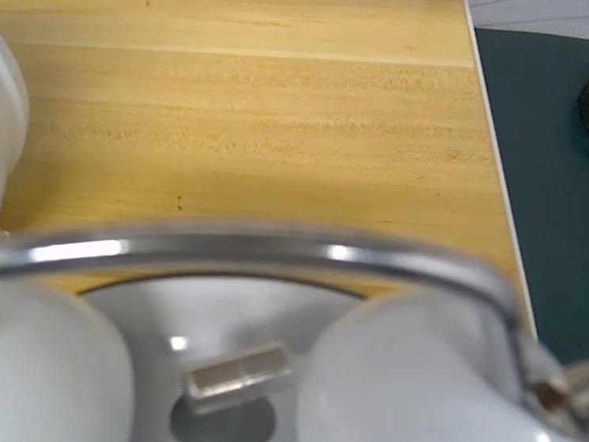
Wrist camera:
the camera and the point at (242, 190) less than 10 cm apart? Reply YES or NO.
NO.
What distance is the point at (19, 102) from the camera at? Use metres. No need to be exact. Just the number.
0.15
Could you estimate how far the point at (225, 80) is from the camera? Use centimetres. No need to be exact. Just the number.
23
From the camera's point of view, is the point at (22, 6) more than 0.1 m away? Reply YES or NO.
YES.
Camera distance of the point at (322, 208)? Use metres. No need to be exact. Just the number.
0.20
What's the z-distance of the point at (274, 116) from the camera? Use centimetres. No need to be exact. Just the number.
23
